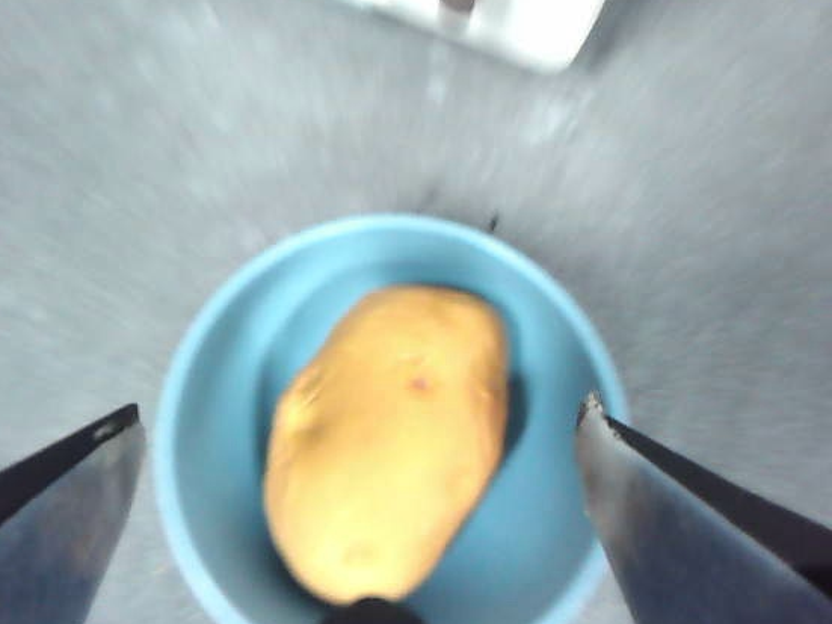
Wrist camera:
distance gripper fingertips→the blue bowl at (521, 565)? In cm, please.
9.1 cm.
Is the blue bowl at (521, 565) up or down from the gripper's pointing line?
Down.
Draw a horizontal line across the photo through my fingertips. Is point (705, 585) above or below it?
Below.
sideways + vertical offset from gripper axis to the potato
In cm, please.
Right by 0.8 cm and down by 2.4 cm.
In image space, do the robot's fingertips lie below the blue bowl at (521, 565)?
No.
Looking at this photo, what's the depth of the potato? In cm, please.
17.7 cm.
